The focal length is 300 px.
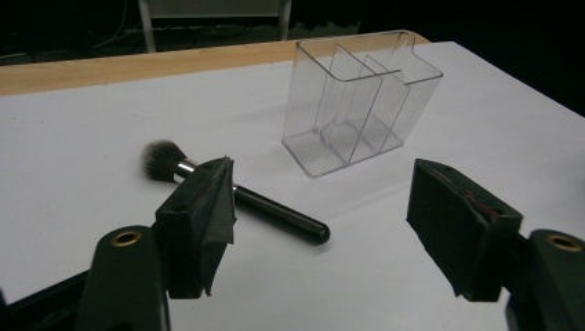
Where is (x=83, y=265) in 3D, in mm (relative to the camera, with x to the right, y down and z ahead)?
(-134, 64, 190)

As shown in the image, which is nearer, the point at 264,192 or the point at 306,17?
the point at 264,192

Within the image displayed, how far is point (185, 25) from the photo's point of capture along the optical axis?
1.899 m

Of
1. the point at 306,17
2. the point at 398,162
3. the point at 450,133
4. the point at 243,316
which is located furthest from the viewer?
the point at 306,17

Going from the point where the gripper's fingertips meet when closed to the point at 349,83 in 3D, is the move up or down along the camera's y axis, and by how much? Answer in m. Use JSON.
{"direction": "up", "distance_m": 0.064}

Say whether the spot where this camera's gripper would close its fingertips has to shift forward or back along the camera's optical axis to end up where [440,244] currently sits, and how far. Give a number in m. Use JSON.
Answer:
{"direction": "back", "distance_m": 0.029}

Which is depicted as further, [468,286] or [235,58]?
[235,58]

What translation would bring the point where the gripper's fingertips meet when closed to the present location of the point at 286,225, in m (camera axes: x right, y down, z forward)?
(-0.015, 0.037, 0.110)

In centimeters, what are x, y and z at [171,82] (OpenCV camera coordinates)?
(-13.9, -9.7, 34.4)

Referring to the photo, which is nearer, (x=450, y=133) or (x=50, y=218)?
(x=50, y=218)

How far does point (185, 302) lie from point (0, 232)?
0.133 meters

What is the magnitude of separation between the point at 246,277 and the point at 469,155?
28.1 centimetres

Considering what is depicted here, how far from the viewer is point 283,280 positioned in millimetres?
204

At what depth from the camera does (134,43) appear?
1695 mm

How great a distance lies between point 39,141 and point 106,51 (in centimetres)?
165.8

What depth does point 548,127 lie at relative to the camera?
0.406m

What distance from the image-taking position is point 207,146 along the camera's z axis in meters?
0.281

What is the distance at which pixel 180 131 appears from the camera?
0.947 feet

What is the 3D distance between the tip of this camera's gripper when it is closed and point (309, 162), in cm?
15.7

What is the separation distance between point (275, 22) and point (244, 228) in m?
2.188

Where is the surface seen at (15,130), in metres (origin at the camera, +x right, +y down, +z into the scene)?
(-0.240, -0.031, 0.257)

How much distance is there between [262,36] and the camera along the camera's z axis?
202.9 cm

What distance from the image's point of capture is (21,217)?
0.672 feet

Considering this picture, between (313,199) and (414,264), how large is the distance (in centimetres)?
9.3

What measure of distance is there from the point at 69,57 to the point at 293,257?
5.705 feet

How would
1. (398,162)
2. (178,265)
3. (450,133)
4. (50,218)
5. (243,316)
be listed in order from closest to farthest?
1. (178,265)
2. (243,316)
3. (50,218)
4. (398,162)
5. (450,133)

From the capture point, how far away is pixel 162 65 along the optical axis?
0.401 meters
